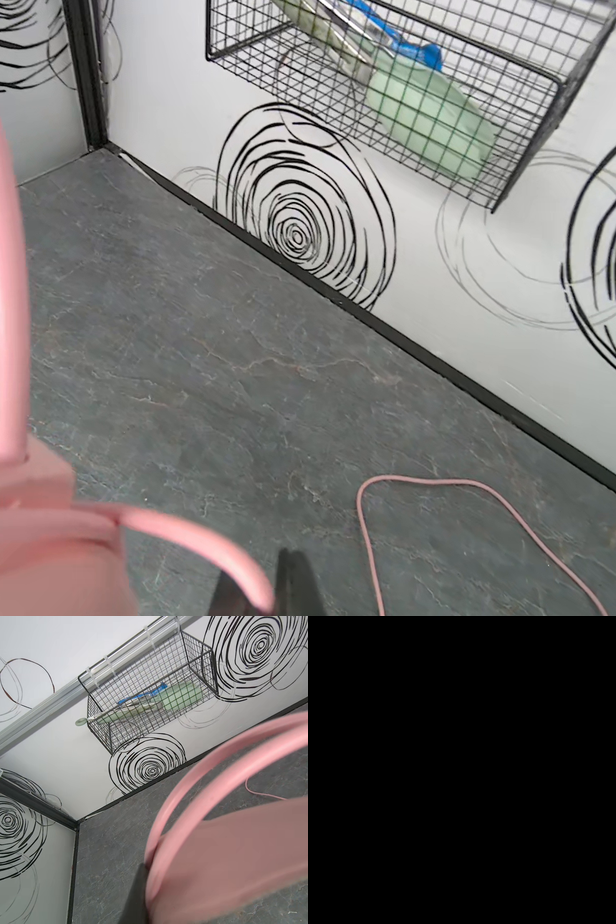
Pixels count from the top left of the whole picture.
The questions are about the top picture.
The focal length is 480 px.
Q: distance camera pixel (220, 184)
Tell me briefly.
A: Estimated at 29.8 inches.
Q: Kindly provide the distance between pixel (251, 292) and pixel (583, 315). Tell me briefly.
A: It comes to 15.1 inches.
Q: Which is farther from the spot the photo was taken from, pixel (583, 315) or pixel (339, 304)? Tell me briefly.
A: Pixel (339, 304) lies farther out.
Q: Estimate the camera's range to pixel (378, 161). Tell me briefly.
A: It's 23.2 inches away.
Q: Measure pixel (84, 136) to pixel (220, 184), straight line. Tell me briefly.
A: Close to 11.8 inches.
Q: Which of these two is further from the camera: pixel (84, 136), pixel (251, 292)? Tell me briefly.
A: Pixel (84, 136) is the farther one.
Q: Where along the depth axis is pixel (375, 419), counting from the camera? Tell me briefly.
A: Somewhere near 22.1 inches.
